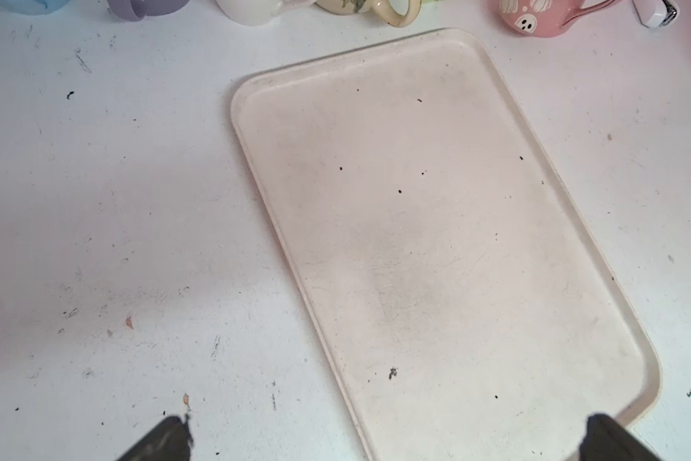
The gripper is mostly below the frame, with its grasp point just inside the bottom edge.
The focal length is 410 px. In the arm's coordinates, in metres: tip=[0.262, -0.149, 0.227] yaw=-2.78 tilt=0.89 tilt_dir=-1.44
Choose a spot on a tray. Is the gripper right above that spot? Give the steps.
Tray: at (481, 334)
Going straight down, the gripper lands at: (298, 407)
Gap right in the picture ≈ 0.146 m
Gap up in the picture ≈ 0.051 m
Picture right, in the arm's axes = (cos(yaw), sin(yaw)) = (cos(-2.78), sin(-2.78)) = (-0.935, -0.354)
Picture up, in the arm's axes = (-sin(yaw), cos(yaw)) = (0.354, -0.935)
Move = gap right × picture right + gap up × picture up = 0.146 × (-0.935, -0.354) + 0.051 × (0.354, -0.935) = (-0.118, -0.099) m
Target = tip + move = (0.262, -0.149) + (-0.118, -0.099) = (0.144, -0.248) m
Distance to move = √((-0.118)² + (-0.099)²) = 0.154 m
Lined up (within 0.02 m)? 0.154 ≥ 0.02, so no
